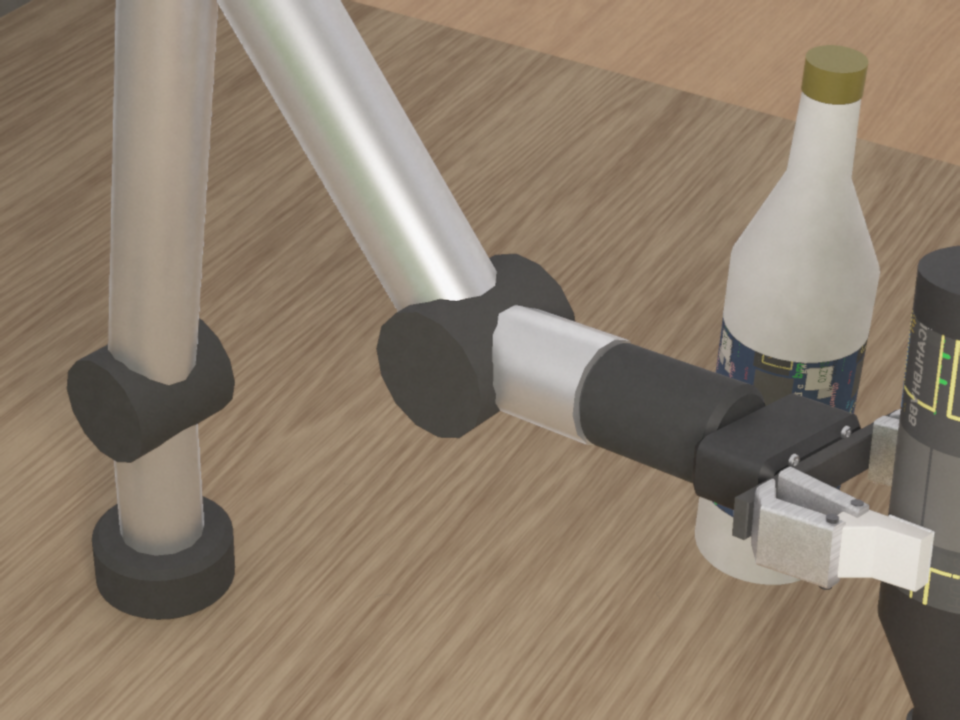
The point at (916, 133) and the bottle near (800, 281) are 210.0 cm apart.
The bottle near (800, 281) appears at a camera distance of 94.8 cm.
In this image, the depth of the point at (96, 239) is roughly 132.7 cm.
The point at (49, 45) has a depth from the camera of 157.2 cm.
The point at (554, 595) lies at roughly 104.2 cm from the camera.
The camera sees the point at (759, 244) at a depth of 95.9 cm.
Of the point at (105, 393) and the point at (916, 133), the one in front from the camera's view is the point at (105, 393).
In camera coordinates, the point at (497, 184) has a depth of 141.0 cm.
